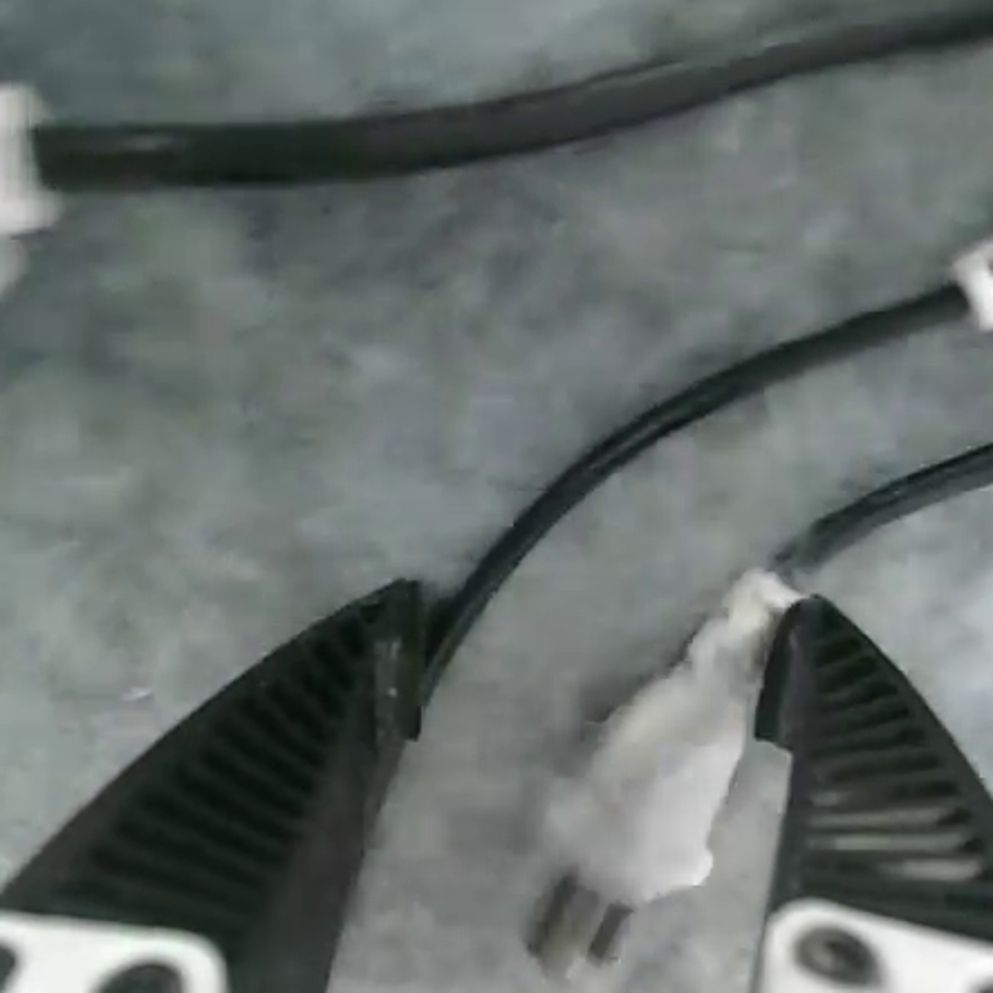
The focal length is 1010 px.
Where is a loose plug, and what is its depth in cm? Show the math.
Pixel: (646, 817)
Edge pixels: (603, 724), (713, 818)
Apparent span = √((713 − 603)² + (818 − 724)²) = 145 px
Actual span ≈ 1.9 cm
Depth = focal length × actual span / apparent span = 1010 × 1.9 / 145 = 13.2 cm
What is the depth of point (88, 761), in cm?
12.1
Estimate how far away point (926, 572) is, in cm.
11.9
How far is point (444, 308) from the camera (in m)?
0.10
